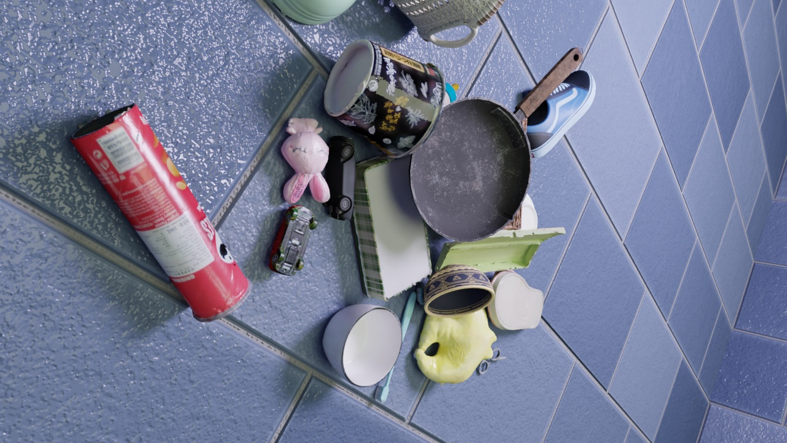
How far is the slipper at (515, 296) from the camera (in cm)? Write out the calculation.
Edges: (511, 270), (511, 330)
True span across the line of sight ≈ 11.5 cm
Span in the image = 330 − 270 = 60 px
Focal length ≈ 560 px
Distance from the camera = focal length × true span ÷ span in the image = 560 × 11.5 ÷ 60 = 107.3 cm
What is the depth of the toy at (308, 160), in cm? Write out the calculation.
Edges: (292, 117), (294, 203)
True span across the line of sight ≈ 10.8 cm
Span in the image = √((294 − 292)² + (203 − 117)²) = 86 px
Distance from the camera = focal length × true span ÷ span in the image = 560 × 10.8 ÷ 86 = 70.3 cm
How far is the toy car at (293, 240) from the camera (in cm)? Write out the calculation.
Edges: (304, 206), (281, 274)
True span across the line of sight ≈ 9.1 cm
Span in the image = √((304 − 281)² + (274 − 206)²) = 72 px
Distance from the camera = focal length × true span ÷ span in the image = 560 × 9.1 ÷ 72 = 70.8 cm
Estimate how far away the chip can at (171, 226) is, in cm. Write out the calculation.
Edges: (98, 117), (226, 315)
True span across the line of sight ≈ 24.5 cm
Span in the image = √((226 − 98)² + (315 − 117)²) = 236 px
Distance from the camera = focal length × true span ÷ span in the image = 560 × 24.5 ÷ 236 = 58.1 cm
